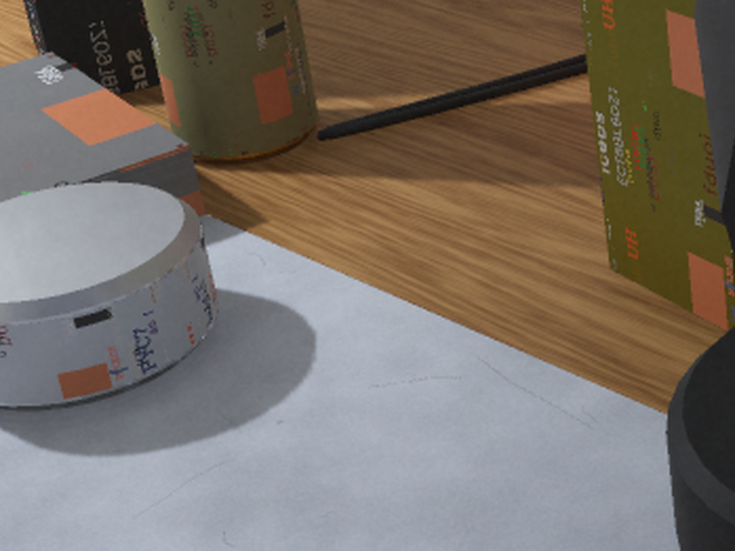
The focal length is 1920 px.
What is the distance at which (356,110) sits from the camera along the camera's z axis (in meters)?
0.716

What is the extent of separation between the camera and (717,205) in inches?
20.02

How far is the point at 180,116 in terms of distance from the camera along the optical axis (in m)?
0.683

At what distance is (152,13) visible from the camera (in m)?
0.669

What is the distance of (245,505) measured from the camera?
1.607 feet

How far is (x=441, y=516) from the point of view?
0.471 meters

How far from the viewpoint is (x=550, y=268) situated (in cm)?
57.8

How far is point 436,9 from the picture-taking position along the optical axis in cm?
80.3
